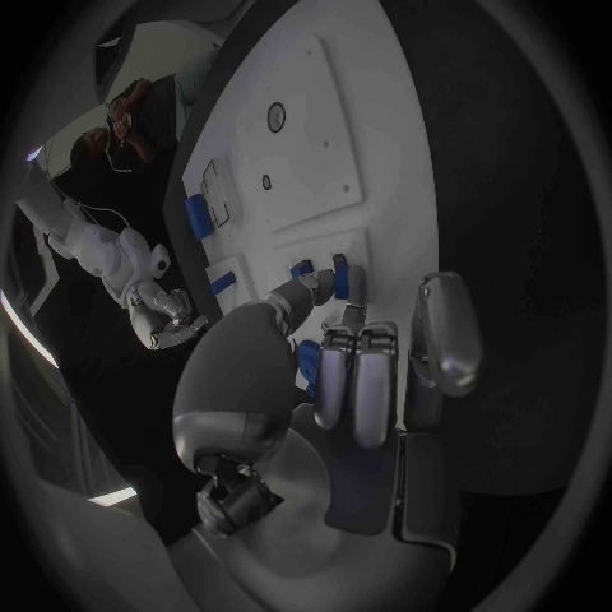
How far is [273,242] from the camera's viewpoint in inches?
7.53

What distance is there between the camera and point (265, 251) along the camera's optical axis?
0.674ft

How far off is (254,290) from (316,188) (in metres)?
0.168

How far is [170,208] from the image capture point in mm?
415

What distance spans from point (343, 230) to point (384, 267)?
0.135 feet

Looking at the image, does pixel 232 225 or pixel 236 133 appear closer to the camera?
pixel 236 133

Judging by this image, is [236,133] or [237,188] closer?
[236,133]

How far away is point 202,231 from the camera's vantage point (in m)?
0.244

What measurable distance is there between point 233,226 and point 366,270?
19.3 cm

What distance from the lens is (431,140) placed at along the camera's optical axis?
7.4 centimetres

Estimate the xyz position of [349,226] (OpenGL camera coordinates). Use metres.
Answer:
(0.034, 0.053, -0.132)

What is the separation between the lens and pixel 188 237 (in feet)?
1.276

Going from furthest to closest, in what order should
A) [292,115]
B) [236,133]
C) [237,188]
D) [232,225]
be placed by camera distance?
[232,225], [237,188], [236,133], [292,115]

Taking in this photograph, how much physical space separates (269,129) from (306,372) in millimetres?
228

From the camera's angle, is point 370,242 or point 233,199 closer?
point 370,242

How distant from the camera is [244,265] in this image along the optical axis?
24.2 centimetres

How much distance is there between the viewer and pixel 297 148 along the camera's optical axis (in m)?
0.118

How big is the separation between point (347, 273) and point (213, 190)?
0.646ft

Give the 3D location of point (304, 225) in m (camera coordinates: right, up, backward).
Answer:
(-0.004, 0.063, -0.157)

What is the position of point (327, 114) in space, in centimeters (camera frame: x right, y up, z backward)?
(1.3, 11.0, -9.3)

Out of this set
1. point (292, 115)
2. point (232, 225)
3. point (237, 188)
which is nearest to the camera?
point (292, 115)

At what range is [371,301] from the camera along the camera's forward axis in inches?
5.63

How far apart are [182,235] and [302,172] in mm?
468
